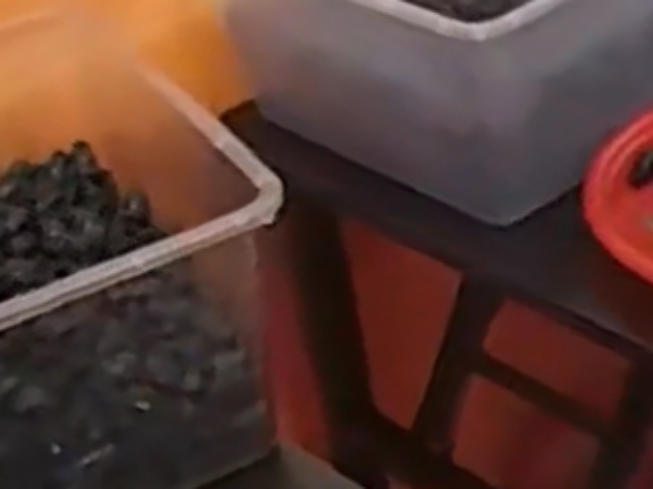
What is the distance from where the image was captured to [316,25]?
86.3cm

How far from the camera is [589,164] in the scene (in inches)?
32.25

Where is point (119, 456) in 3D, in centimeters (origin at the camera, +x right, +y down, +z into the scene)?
(-9.3, 9.6, 63.7)

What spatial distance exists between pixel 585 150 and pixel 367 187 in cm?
16.0

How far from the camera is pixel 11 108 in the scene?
35.75 inches

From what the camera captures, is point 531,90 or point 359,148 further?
point 359,148

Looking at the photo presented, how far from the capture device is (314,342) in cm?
107.1

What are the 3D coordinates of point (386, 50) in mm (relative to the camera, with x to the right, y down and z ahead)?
(35, -112, 798)

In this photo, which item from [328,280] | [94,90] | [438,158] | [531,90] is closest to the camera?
[531,90]

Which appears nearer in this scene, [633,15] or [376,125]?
[633,15]

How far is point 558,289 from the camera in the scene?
0.79m

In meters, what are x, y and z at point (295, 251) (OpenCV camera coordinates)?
(-0.023, 0.005, 1.045)

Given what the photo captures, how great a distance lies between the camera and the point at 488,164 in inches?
31.48

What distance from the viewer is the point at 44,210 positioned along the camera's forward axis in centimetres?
77.0

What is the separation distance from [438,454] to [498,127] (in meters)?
0.33

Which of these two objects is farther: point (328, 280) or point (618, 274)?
point (328, 280)

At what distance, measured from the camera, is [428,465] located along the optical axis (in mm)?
1025

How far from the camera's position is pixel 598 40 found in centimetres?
76.8

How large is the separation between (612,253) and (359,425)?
37.8 cm

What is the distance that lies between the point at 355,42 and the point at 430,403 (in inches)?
12.72

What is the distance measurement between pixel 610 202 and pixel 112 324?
1.031 feet

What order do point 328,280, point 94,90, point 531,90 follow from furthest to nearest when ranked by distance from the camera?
point 328,280 > point 94,90 > point 531,90

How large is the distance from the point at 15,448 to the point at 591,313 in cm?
32.9
